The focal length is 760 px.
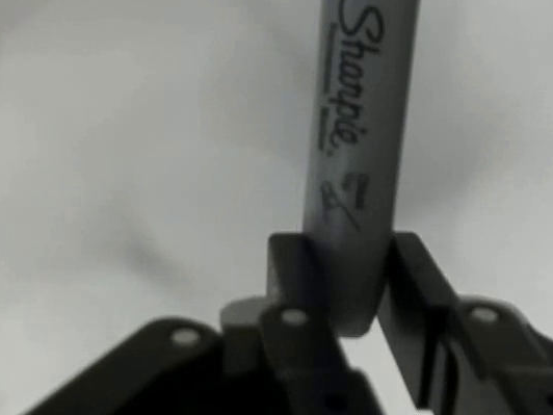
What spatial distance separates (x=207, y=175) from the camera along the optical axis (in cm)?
26.1

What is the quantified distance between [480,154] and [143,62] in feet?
0.377

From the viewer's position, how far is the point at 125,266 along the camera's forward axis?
27.7 centimetres

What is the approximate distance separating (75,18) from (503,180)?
15.1 cm

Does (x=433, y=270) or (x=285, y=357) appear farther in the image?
(x=433, y=270)

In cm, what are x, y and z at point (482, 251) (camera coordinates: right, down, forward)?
(7.2, 1.5, 27.9)

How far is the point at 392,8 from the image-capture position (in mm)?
146

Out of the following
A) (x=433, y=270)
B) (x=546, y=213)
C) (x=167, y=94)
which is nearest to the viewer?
(x=433, y=270)

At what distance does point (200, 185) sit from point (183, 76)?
0.040 metres

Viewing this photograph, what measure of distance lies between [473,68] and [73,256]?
152mm

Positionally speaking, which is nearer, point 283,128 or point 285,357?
point 285,357

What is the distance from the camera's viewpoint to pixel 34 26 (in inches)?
9.21

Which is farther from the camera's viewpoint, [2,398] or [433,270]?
[2,398]

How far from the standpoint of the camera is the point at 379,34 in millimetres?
147

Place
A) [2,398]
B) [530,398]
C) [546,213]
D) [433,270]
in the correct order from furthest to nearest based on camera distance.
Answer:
[2,398] > [546,213] > [433,270] > [530,398]

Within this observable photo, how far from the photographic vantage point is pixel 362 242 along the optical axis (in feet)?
0.522

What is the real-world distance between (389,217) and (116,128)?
12.1cm

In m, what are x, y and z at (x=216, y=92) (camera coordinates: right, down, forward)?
(-0.020, -0.037, 0.245)

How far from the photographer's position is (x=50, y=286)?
11.03 inches

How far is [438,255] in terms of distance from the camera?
0.279m

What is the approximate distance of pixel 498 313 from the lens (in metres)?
0.133

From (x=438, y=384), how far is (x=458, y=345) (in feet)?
0.049

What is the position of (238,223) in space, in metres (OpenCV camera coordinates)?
(-0.014, 0.005, 0.270)
